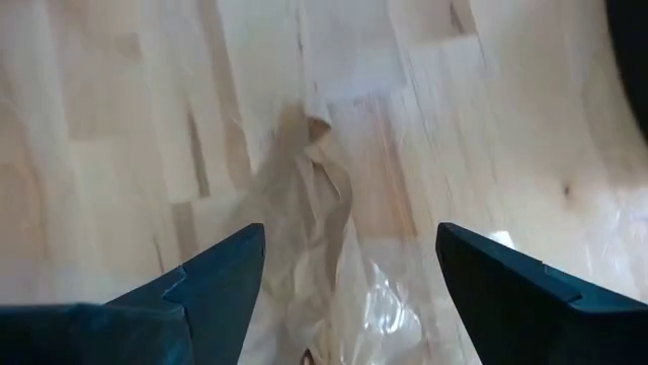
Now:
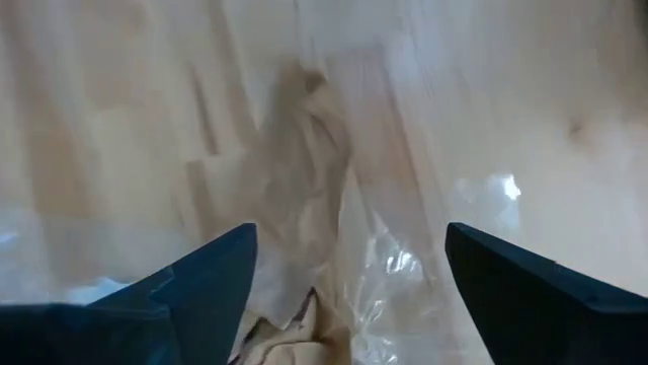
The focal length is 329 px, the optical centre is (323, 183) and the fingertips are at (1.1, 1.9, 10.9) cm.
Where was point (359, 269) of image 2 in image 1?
[357, 328]
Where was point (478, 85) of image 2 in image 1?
[477, 140]
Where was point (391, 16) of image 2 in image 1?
[394, 68]
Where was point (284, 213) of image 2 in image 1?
[278, 263]
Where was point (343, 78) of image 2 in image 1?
[345, 125]
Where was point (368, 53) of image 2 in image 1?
[370, 101]
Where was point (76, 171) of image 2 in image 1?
[45, 207]
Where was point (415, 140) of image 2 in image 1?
[415, 192]
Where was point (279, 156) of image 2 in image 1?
[275, 202]
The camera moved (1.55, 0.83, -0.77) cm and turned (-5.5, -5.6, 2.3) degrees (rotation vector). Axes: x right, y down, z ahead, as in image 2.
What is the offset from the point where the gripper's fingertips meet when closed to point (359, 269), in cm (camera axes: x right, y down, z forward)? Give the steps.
In image 1: (357, 328)
Lens distortion: small
Corrected for the turn = (357, 328) rotated by (5.5, 5.6, -2.3) degrees = (393, 292)
Shift in x = 393 - 359 = 34 px
Pixels from centre = 393 - 323 = 70 px
Depth = (focal length * move right - pixels from centre * move ahead) / shift = (329 * 1.55 - 70 * (-0.77)) / 34 = (509.95 - (-53.9)) / 34 = 563.85 / 34 = 16.6 cm
Right of the camera = (x - centre x) * depth / focal length = (359 - 323) * 16.6 / 329 = 1.8 cm
Down from the camera = (y - centre y) * depth / focal length = (269 - 183) * 16.6 / 329 = 4.3 cm
Offset = (right, down, depth) - fingertips = (1.8, 4.3, 16.6) - (1.1, 1.9, 10.9) = (0.7, 2.4, 5.7) cm
If I closed now, would that point be between the fingertips? no
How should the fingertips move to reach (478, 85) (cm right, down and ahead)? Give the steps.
In image 1: (477, 140)
Lens distortion: small
Corrected for the turn = (477, 140) rotated by (5.5, 5.6, -2.3) degrees = (519, 97)
Shift in x = 519 - 478 = 41 px
Pixels from centre = 519 - 323 = 196 px
Depth = (focal length * move right - pixels from centre * move ahead) / shift = (329 * 1.55 - 196 * (-0.77)) / 41 = (509.95 - (-150.92)) / 41 = 660.87 / 41 = 16.1 cm
Right of the camera = (x - centre x) * depth / focal length = (478 - 323) * 16.1 / 329 = 7.6 cm
Down from the camera = (y - centre y) * depth / focal length = (85 - 183) * 16.1 / 329 = -4.8 cm
Offset = (right, down, depth) - fingertips = (7.6, -4.8, 16.1) - (1.1, 1.9, 10.9) = (6.5, -6.7, 5.2) cm
If I closed now, would that point be between the fingertips? no
